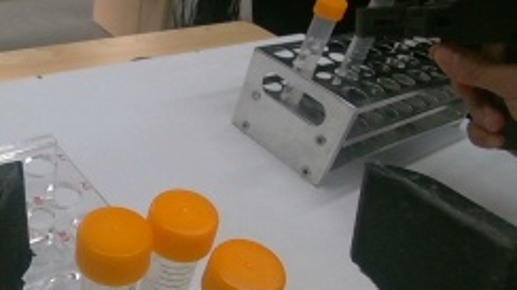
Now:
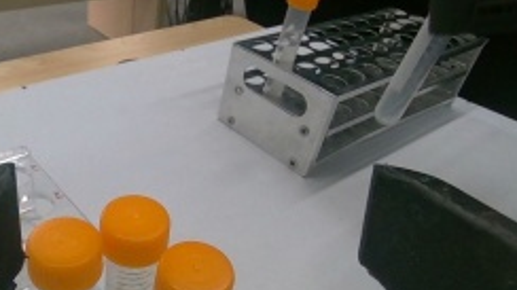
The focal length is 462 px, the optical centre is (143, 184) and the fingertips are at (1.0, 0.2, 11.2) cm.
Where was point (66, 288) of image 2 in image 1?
[114, 278]
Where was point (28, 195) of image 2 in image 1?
[54, 185]
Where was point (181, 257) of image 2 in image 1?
[232, 254]
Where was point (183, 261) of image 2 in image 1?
[234, 258]
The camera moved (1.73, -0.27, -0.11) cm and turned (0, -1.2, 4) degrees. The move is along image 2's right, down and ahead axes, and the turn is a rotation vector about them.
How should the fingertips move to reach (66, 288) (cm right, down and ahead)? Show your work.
In image 1: (114, 278)
Lens distortion: small
Corrected for the turn = (114, 278) rotated by (0, 1.2, -4) degrees = (130, 279)
Parallax in x = 130 - 66 = 64 px
Pixels from centre = 130 - 143 = -13 px
Depth = (focal length · move right - pixels from centre · move ahead) / parallax = (462 · 1.73 - (-13) · (-0.11)) / 64 = (799.26 - 1.43) / 64 = 797.83 / 64 = 12.5 cm
Right of the camera = (x - centre x) · depth / focal length = (66 - 143) · 12.5 / 462 = -2.1 cm
Down from the camera = (y - centre y) · depth / focal length = (288 - 184) · 12.5 / 462 = 2.8 cm
From the fingertips = (right, down, depth) - fingertips = (-2.1, 2.8, 12.5) - (1.0, 0.2, 11.2) = (-3.1, 2.6, 1.3) cm
Between the fingers? no
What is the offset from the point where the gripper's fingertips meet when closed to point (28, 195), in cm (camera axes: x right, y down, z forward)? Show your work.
In image 1: (54, 185)
Lens distortion: small
Corrected for the turn = (54, 185) rotated by (0, 1.2, -4) degrees = (64, 191)
Parallax in x = 64 - 28 = 36 px
Pixels from centre = 64 - 143 = -79 px
Depth = (focal length · move right - pixels from centre · move ahead) / parallax = (462 · 1.73 - (-79) · (-0.11)) / 36 = (799.26 - 8.69) / 36 = 790.57 / 36 = 22.0 cm
Right of the camera = (x - centre x) · depth / focal length = (28 - 143) · 22.0 / 462 = -5.5 cm
Down from the camera = (y - centre y) · depth / focal length = (195 - 184) · 22.0 / 462 = 0.5 cm
From the fingertips = (right, down, depth) - fingertips = (-5.5, 0.5, 22.0) - (1.0, 0.2, 11.2) = (-6.5, 0.3, 10.8) cm
Between the fingers? no
